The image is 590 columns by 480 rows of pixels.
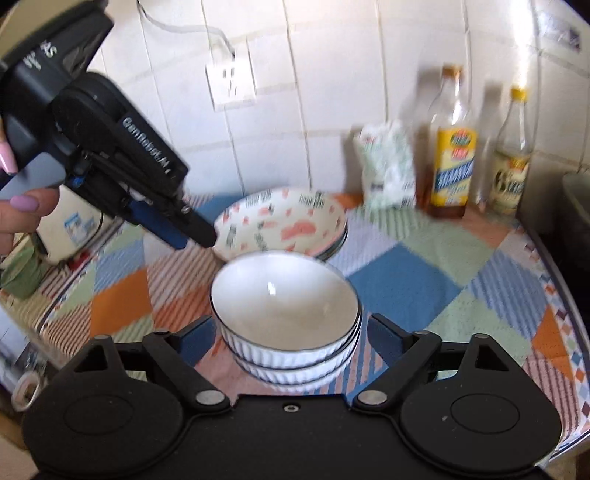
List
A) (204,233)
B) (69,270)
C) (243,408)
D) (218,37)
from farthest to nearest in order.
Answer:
1. (69,270)
2. (218,37)
3. (204,233)
4. (243,408)

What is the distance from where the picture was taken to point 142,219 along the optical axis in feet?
0.59

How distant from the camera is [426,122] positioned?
38.7 centimetres

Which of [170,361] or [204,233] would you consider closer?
[170,361]

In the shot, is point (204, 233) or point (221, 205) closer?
point (204, 233)

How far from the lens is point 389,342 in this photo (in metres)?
0.11

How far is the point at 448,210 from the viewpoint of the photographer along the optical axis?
40.4cm

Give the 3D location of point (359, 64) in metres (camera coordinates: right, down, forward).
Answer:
(0.111, -0.311, 0.355)

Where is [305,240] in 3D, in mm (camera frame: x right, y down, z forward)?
(22, -24, 388)

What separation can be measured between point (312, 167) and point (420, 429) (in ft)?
1.66

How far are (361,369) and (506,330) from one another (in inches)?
7.31

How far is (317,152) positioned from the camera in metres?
0.48

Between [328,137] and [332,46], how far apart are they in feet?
0.55

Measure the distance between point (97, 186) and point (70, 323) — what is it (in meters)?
0.36

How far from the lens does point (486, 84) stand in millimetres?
300

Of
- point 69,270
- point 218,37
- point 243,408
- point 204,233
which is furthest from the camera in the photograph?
point 69,270

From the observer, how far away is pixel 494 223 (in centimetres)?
39.0

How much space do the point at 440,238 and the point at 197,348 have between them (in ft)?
1.29

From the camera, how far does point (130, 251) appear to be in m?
0.49

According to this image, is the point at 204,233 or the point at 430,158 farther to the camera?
the point at 430,158

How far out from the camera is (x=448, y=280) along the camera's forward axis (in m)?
0.32

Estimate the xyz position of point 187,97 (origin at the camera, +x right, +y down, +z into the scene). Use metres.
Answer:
(-0.207, -0.321, 0.458)

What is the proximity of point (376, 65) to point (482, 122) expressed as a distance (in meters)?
0.21
